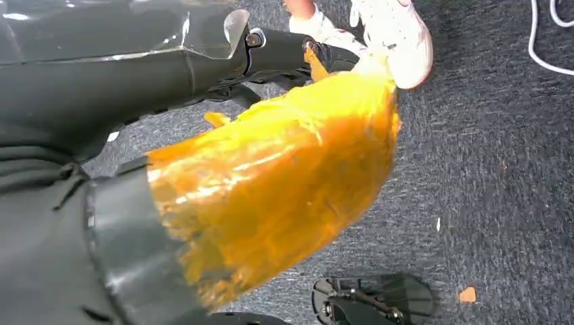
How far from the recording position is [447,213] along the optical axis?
0.597 meters

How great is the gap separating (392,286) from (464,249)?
0.162 meters

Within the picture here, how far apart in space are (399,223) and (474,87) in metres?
0.332

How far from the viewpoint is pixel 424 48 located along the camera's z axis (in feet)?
1.791

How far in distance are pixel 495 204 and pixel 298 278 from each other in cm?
46.3

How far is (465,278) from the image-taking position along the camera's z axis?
56.2 cm

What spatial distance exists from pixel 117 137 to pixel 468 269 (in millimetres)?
1247

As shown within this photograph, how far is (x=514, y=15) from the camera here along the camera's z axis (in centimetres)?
59.6

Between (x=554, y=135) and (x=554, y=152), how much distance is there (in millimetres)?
32

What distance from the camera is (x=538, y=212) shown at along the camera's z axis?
53.2 centimetres

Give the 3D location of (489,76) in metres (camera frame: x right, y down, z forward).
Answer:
(0.415, -0.185, 0.601)

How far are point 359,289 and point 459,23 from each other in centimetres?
62.6

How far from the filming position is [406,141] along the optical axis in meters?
0.660

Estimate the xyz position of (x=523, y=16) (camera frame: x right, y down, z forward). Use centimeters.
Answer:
(47.5, -30.3, 58.8)

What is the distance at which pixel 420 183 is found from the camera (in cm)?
63.1

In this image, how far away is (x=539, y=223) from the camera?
529 mm

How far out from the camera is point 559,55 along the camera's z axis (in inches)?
21.68

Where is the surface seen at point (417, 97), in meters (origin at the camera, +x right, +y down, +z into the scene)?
(0.289, -0.155, 0.665)
